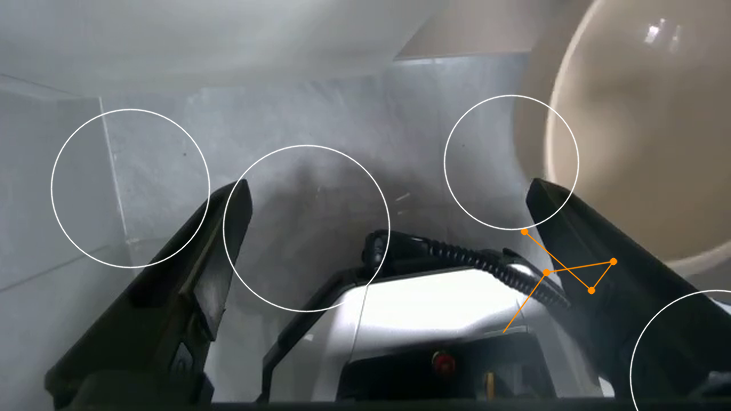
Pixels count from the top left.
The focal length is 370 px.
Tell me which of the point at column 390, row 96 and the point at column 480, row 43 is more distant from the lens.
point at column 390, row 96
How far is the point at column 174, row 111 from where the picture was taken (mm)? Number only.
550
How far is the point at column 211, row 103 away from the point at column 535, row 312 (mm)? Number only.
538
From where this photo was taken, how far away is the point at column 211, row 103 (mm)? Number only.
556
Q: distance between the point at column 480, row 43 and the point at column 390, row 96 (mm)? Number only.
168
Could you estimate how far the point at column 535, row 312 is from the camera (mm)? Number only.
465
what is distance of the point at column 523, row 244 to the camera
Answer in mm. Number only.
702
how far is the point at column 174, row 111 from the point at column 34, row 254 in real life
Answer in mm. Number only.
258
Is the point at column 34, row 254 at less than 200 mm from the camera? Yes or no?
no
